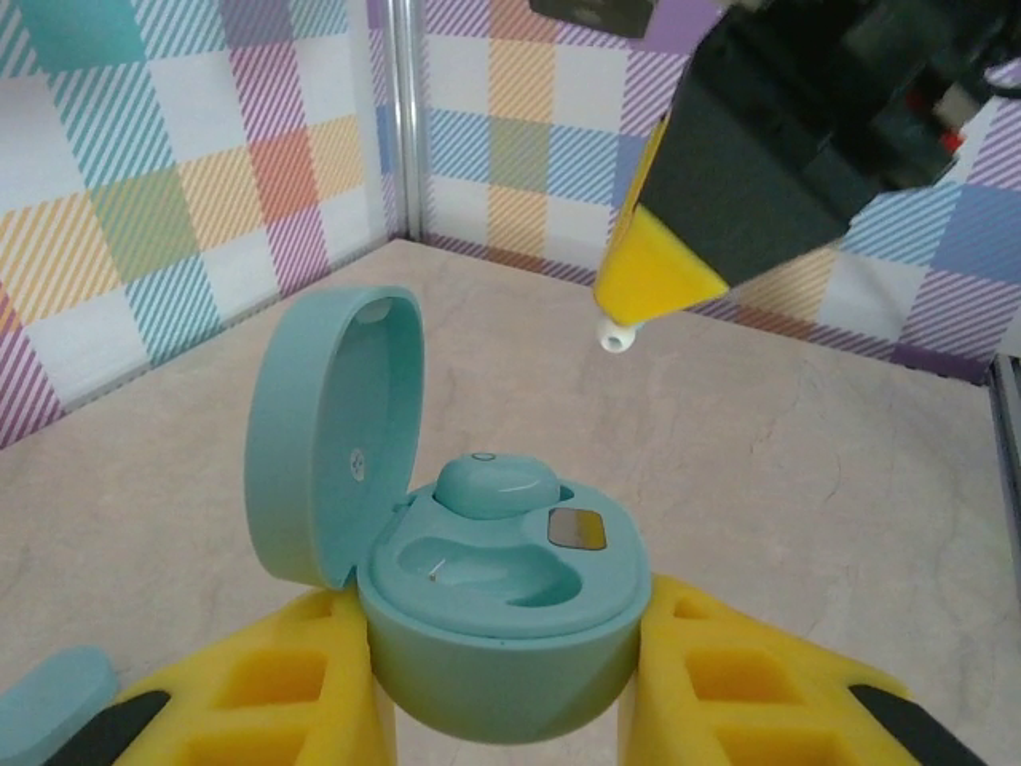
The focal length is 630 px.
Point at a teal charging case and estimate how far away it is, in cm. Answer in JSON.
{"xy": [501, 575], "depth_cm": 8.5}
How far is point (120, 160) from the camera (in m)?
0.537
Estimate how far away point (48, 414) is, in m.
0.537
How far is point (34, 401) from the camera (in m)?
0.525
